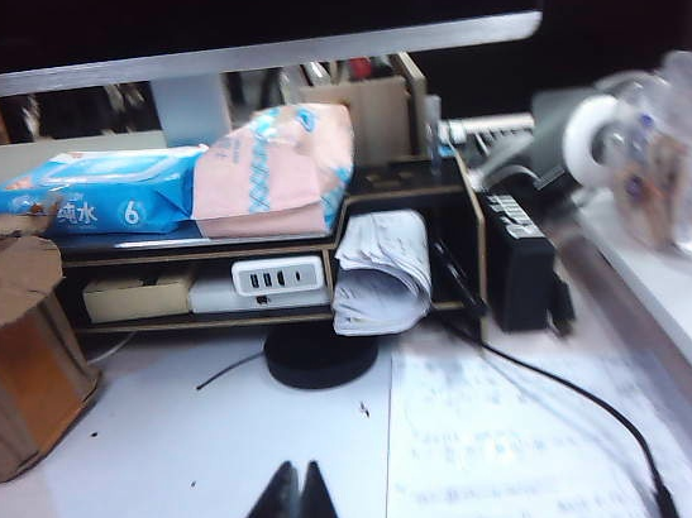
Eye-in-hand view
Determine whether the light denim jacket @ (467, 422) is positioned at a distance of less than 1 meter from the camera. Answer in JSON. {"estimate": null}
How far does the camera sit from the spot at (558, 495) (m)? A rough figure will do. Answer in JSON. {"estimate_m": 0.36}
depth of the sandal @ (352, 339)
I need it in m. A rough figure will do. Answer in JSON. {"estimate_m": null}
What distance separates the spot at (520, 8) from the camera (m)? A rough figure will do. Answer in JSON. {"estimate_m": 0.44}
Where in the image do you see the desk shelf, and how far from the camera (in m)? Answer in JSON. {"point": [452, 215], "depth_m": 0.57}
